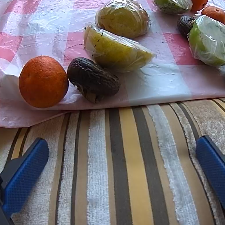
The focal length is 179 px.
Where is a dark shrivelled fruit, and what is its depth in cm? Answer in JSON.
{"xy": [93, 81], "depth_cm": 12.2}
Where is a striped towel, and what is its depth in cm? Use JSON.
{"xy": [123, 188], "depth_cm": 8.8}
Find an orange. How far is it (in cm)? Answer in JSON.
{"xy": [43, 81], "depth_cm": 11.0}
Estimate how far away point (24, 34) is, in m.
0.188
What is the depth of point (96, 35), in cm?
12.7
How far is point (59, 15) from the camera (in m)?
0.216
